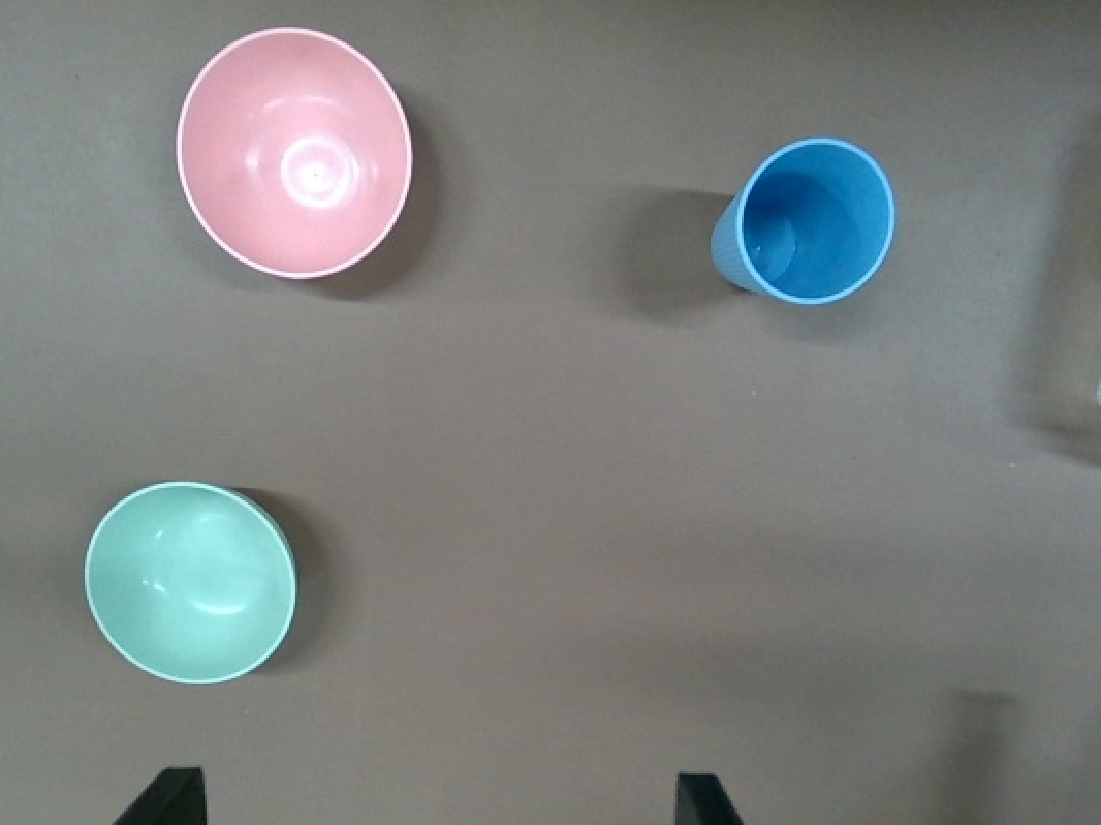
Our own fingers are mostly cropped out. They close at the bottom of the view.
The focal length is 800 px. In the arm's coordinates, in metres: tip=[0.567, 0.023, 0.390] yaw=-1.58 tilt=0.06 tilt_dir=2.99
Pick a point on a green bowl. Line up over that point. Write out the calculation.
Green bowl: pixel (191, 579)
Where the gripper would land: (484, 486)
Offset right in the picture ≈ -0.205 m
Offset up in the picture ≈ -0.065 m
Picture right, in the arm's axes = (cos(yaw), sin(yaw)) = (cos(-1.58), sin(-1.58)) = (-0.009, -1.000)
Picture up, in the arm's axes = (-sin(yaw), cos(yaw)) = (1.000, -0.009)
Move = offset right * picture right + offset up * picture up = -0.205 * (-0.009, -1.000) + (-0.065) * (1.000, -0.009) = (-0.063, 0.206) m
Goal = tip + move = (0.567, 0.023) + (-0.063, 0.206) = (0.504, 0.229) m
Distance to move = sqrt((-0.063)^2 + 0.206^2) = 0.215 m
Lined up before moving (within 0.02 m)? 0.215 >= 0.02, so no
